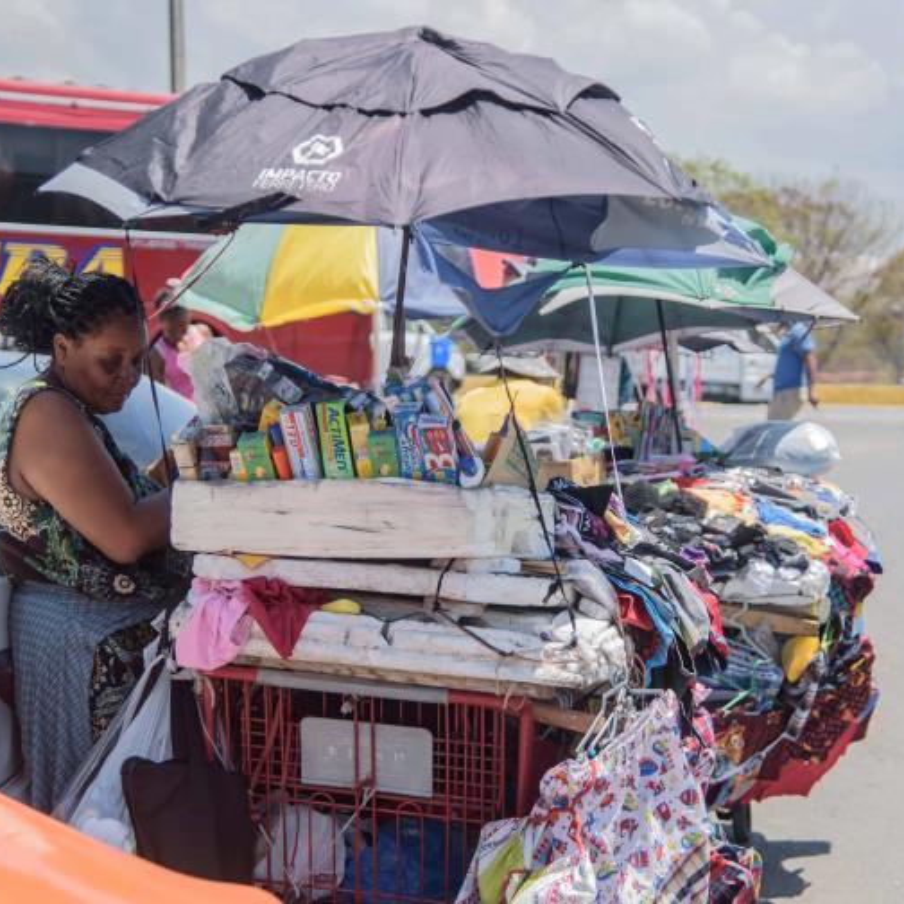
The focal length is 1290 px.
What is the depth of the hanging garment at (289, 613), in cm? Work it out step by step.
Opposite edges: (240, 584), (305, 626)
Physical size ≈ 18.1 cm
Size in the image = √((305 − 240)² + (626 − 584)²) = 77 px
Distance from the camera = focal length × physical size ÷ size in the image = 1290 × 18.1 ÷ 77 = 303.2 cm
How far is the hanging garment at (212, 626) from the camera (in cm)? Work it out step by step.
Opposite edges: (210, 580), (210, 671)
Physical size ≈ 21.6 cm
Size in the image = 671 − 580 = 91 px
Distance from the camera = focal length × physical size ÷ size in the image = 1290 × 21.6 ÷ 91 = 306.2 cm
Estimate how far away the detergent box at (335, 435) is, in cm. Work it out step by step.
Opposite edges: (329, 401), (339, 479)
Physical size ≈ 18.6 cm
Size in the image = √((339 − 329)² + (479 − 401)²) = 79 px
Distance from the camera = focal length × physical size ÷ size in the image = 1290 × 18.6 ÷ 79 = 303.7 cm
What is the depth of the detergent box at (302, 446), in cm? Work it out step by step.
Opposite edges: (295, 405), (306, 480)
Physical size ≈ 18.0 cm
Size in the image = √((306 − 295)² + (480 − 405)²) = 76 px
Distance from the camera = focal length × physical size ÷ size in the image = 1290 × 18.0 ÷ 76 = 305.5 cm
